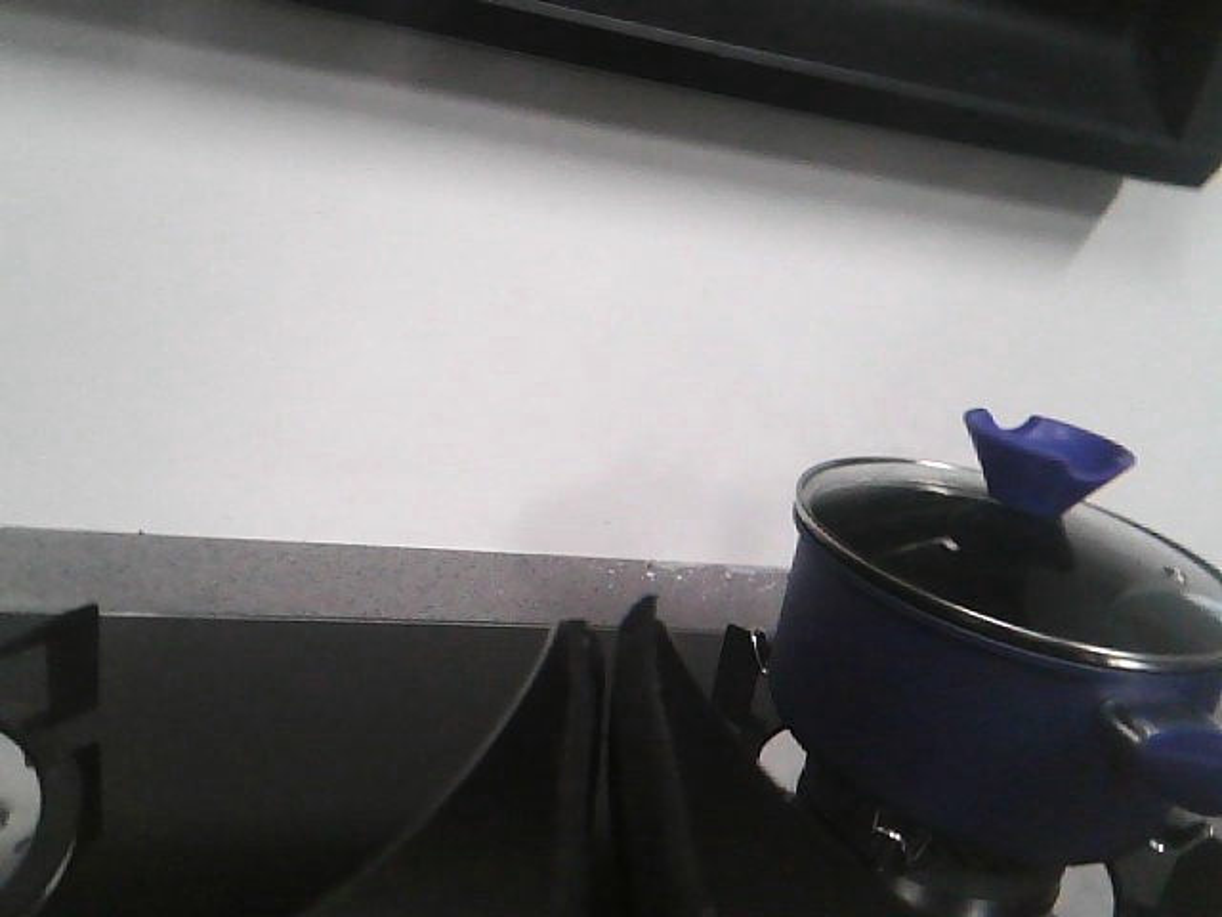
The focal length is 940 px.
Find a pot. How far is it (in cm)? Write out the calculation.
Position in the image: (999, 650)
Endpoints: (995, 425), (995, 856)
Apparent size = 856 - 425 = 431 px
Physical size ≈ 14.7 cm
Distance from the camera = focal length · physical size / apparent size = 940 · 14.7 / 431 = 32.1 cm
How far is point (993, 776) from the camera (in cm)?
30.9
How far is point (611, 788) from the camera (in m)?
0.10
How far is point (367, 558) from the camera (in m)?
0.57
